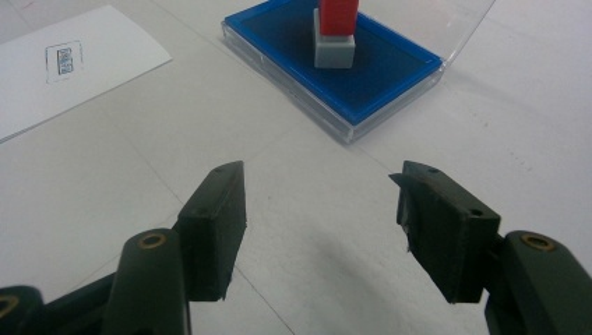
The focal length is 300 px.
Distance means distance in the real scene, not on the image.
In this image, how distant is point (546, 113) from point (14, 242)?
0.306m

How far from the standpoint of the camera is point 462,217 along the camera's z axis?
0.229 ft

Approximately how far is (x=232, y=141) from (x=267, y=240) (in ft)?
0.211

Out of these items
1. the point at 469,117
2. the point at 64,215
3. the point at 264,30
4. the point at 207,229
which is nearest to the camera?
the point at 207,229

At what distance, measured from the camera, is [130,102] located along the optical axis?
0.639 ft

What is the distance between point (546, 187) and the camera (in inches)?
6.40

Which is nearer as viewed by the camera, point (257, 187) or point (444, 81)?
point (257, 187)

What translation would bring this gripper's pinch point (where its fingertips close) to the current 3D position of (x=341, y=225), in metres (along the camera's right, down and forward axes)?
(0.014, 0.022, 0.037)

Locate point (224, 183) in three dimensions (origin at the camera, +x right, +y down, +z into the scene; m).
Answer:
(-0.020, 0.005, 0.085)

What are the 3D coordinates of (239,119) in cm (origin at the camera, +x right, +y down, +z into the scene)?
(-3.4, -2.9, 18.7)

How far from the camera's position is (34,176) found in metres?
0.163

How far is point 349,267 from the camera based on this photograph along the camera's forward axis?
138 mm

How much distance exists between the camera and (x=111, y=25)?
0.246 metres

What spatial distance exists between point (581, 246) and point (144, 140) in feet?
0.770

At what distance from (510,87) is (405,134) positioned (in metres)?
0.091

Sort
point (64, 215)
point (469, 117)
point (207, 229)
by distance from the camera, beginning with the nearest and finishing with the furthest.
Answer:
point (207, 229) → point (64, 215) → point (469, 117)

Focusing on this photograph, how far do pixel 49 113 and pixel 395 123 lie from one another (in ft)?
0.708

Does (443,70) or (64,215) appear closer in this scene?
(64,215)

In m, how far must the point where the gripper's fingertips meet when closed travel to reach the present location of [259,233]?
0.050

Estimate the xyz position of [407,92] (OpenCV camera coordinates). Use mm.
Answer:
(67, -45, 183)

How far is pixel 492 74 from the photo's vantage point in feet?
0.696

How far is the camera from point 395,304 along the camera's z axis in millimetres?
129

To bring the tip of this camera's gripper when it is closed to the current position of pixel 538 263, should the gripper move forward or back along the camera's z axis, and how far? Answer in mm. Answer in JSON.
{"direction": "back", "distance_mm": 53}

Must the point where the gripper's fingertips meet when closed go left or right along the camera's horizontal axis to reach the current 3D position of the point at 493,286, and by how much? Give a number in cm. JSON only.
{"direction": "right", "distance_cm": 3.6}

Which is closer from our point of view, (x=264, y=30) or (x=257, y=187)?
(x=257, y=187)

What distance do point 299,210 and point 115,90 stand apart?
0.150 meters

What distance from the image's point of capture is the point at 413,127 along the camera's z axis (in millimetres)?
184
